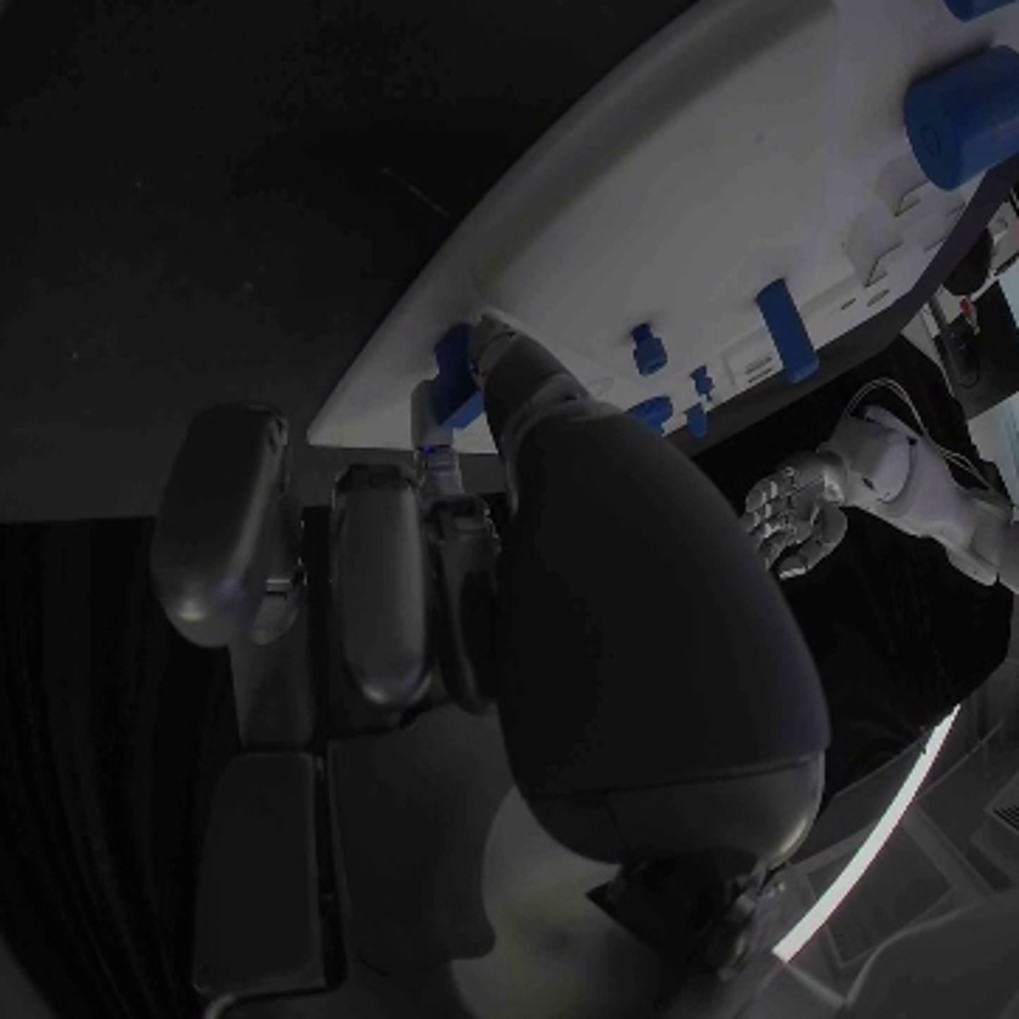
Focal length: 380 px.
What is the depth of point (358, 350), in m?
0.14
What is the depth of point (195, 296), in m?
0.09
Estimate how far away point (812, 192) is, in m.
0.10
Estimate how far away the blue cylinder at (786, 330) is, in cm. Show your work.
Physical span ≈ 3.7 cm
Opposite edges: (768, 287), (806, 375)
Span in pixels = √((806 - 768)² + (375 - 287)²) = 96 px
Depth = focal length · physical span / span in pixels = 380 · 3.7 / 96 = 14.6 cm
